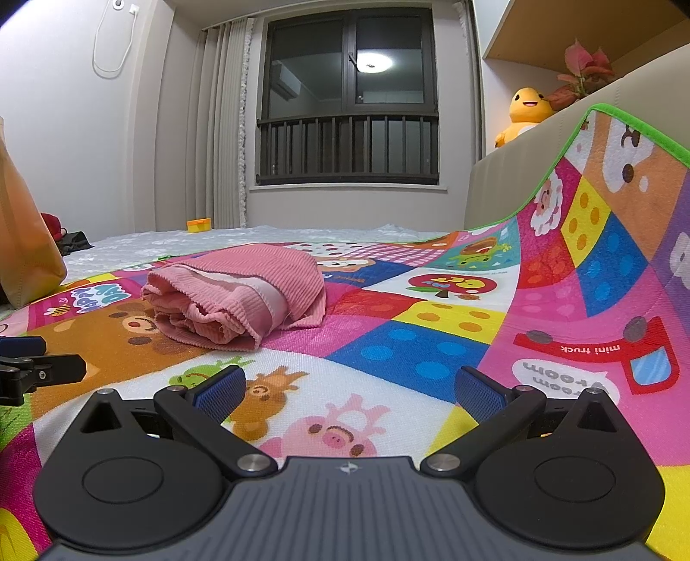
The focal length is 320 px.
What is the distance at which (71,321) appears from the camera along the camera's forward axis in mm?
257

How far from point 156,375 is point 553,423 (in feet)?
0.790

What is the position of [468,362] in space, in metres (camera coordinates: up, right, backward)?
(-0.051, 0.088, -0.224)

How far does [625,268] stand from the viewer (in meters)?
0.243

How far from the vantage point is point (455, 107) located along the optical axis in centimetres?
184.7

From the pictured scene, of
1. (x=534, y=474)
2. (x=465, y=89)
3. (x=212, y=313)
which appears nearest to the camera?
(x=534, y=474)

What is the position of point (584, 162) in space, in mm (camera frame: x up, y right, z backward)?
(183, 329, -336)

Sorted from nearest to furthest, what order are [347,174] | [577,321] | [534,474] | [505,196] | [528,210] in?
[534,474], [577,321], [528,210], [505,196], [347,174]

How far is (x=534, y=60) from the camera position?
3.182ft

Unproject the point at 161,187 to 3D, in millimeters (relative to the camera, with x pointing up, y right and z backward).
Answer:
(751, -1329, -1928)

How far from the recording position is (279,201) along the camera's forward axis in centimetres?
230.0

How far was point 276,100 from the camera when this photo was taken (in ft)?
7.199

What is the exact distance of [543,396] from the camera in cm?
7.9

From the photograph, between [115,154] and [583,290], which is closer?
[583,290]

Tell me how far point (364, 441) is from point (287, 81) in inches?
106.28

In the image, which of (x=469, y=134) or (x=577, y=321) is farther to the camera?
(x=469, y=134)

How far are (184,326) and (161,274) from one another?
0.054m

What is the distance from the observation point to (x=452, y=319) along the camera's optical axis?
1.014ft

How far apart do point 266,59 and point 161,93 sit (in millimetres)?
886

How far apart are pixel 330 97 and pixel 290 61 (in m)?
0.515

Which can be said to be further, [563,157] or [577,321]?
[563,157]

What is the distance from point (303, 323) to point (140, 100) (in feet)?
7.350

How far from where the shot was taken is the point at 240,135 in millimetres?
2125
